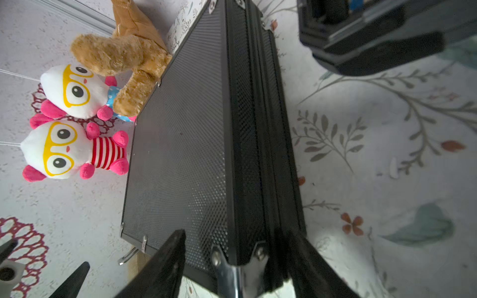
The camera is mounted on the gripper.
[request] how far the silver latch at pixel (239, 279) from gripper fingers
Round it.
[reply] 0.02 meters.
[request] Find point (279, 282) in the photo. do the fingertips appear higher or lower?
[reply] Higher.
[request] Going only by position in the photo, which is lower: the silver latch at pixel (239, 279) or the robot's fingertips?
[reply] The silver latch at pixel (239, 279).
